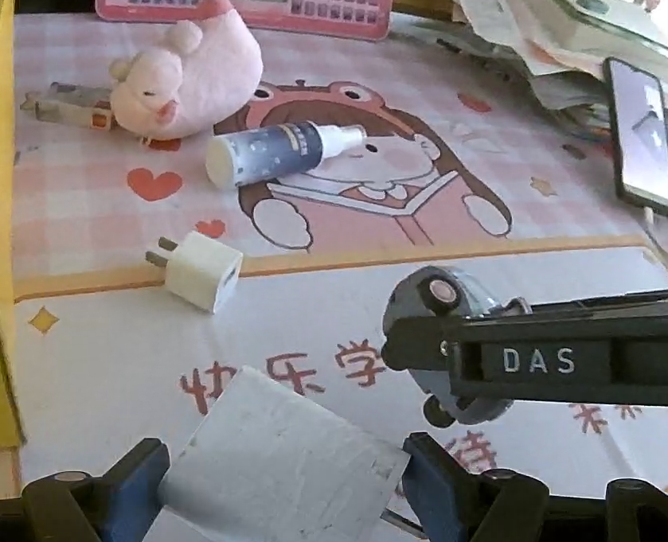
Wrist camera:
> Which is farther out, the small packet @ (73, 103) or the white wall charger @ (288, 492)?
The small packet
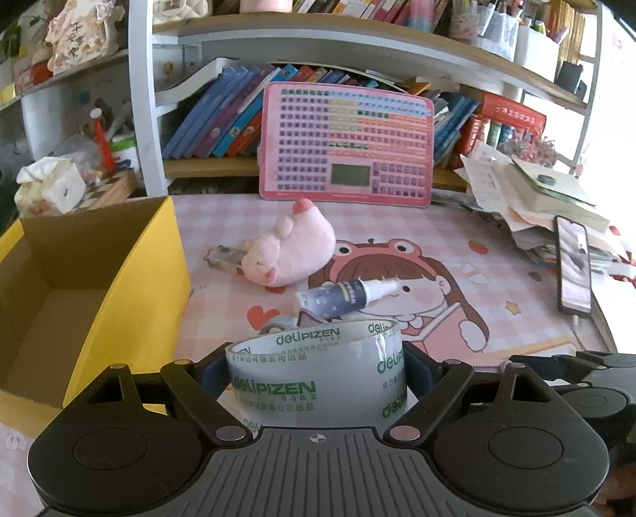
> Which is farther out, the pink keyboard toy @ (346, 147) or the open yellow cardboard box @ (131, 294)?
The pink keyboard toy
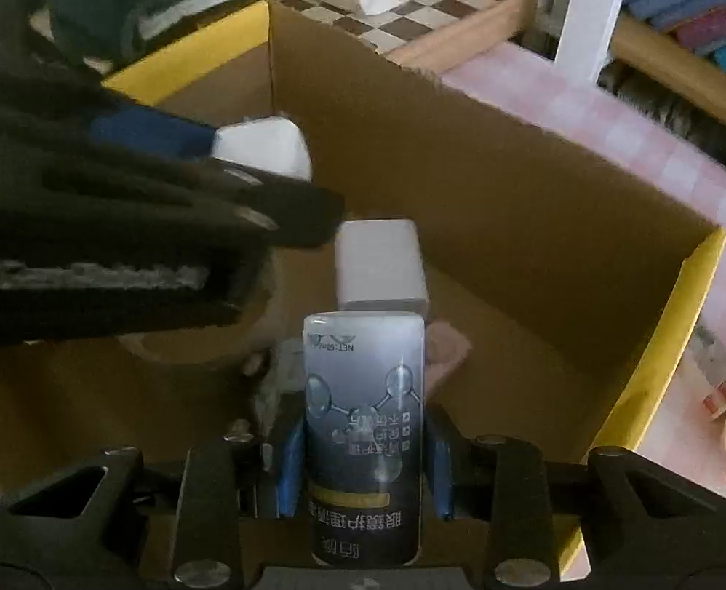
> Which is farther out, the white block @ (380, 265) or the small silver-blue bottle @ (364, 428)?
The white block
